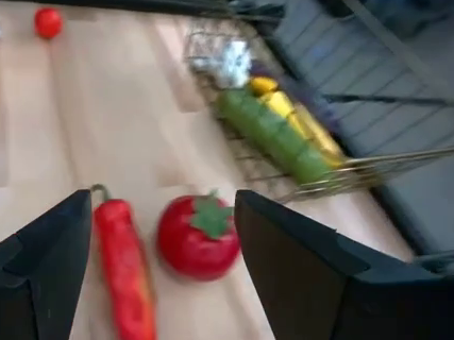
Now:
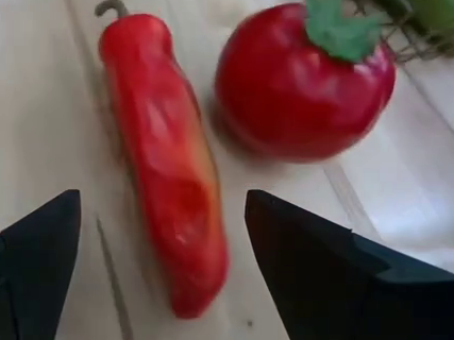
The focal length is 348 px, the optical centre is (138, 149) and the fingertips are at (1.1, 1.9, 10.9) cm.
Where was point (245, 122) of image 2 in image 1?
[169, 262]
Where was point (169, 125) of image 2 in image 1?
[127, 268]
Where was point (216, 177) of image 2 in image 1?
[152, 296]
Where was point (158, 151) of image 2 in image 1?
[121, 282]
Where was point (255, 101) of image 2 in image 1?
[172, 252]
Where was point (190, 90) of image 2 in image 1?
[140, 245]
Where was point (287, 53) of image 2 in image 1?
[185, 231]
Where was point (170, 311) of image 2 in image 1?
out of view
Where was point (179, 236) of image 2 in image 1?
[131, 331]
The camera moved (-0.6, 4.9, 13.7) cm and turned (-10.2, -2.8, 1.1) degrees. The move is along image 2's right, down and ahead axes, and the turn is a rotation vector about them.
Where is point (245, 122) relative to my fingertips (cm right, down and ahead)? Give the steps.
Same point in image 1: (169, 262)
Lens distortion: small
Without the rotation = (169, 262) rotated by (10.2, 2.8, -1.1) degrees = (186, 196)
Disparity in y = 196 - 122 = 74 px
Pixels from centre = 196 - 149 = 47 px
Depth = (focal length * move down - pixels from centre * move ahead) / disparity = (348 * 4.9 - 47 * 13.7) / 74 = (1705.2 - 643.9) / 74 = 1061.3 / 74 = 14.3 cm
Right of the camera = (x - centre x) * depth / focal length = (245 - 138) * 14.3 / 348 = 4.4 cm
Down from the camera = (y - centre y) * depth / focal length = (122 - 149) * 14.3 / 348 = -1.1 cm
Offset = (right, down, depth) - fingertips = (4.4, -1.1, 14.3) - (1.1, 1.9, 10.9) = (3.3, -3.0, 3.4) cm
Would the fingertips close on that exact spot? no
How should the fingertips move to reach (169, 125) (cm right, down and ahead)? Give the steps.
Same point in image 1: (127, 268)
Lens distortion: small
Without the rotation = (127, 268) rotated by (10.2, 2.8, -1.1) degrees = (146, 202)
Disparity in y = 202 - 125 = 77 px
Pixels from centre = 202 - 149 = 53 px
Depth = (focal length * move down - pixels from centre * move ahead) / disparity = (348 * 4.9 - 53 * 13.7) / 77 = (1705.2 - 726.1) / 77 = 979.1 / 77 = 12.7 cm
Right of the camera = (x - centre x) * depth / focal length = (169 - 138) * 12.7 / 348 = 1.1 cm
Down from the camera = (y - centre y) * depth / focal length = (125 - 149) * 12.7 / 348 = -0.9 cm
Offset = (right, down, depth) - fingertips = (1.1, -0.9, 12.7) - (1.1, 1.9, 10.9) = (0.0, -2.8, 1.8) cm
Would the fingertips close on that exact spot? no
